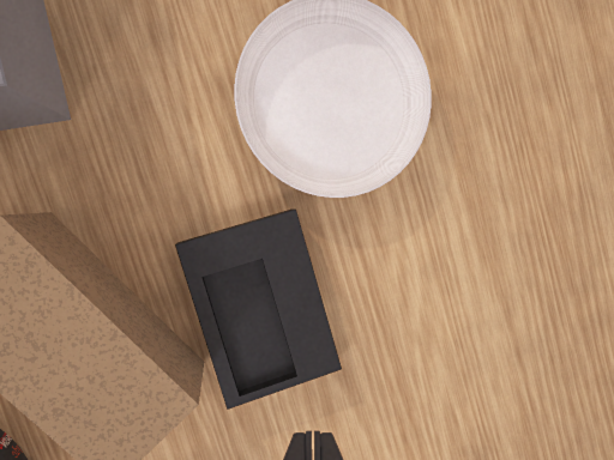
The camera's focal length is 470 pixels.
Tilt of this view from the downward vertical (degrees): 10
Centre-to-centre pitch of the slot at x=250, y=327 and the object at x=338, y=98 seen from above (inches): 6
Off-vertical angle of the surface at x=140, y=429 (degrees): 90
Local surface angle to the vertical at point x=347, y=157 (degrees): 90
